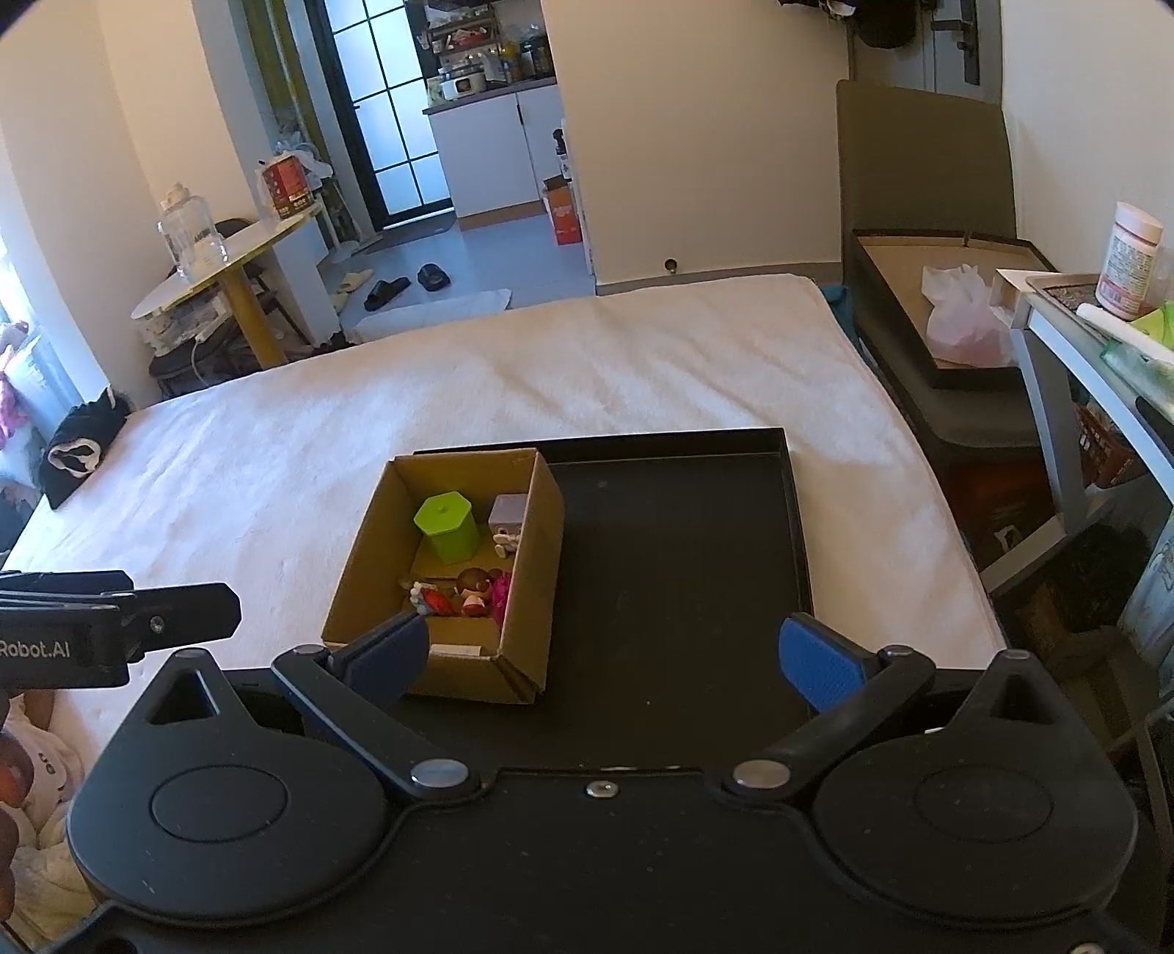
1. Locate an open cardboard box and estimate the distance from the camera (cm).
(536, 564), 43.5 centimetres
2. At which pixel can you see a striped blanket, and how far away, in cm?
I can't tell, because I don't see any striped blanket.
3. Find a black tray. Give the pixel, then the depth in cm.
(675, 559), 49.8 centimetres
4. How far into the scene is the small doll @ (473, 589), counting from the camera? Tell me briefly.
The camera is 47.4 centimetres from the small doll @ (473, 589).
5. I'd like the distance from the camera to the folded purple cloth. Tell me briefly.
This image doesn't seem to have a folded purple cloth in it.
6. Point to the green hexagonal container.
(446, 526)
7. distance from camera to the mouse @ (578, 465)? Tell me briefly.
There isn't a mouse in this view.
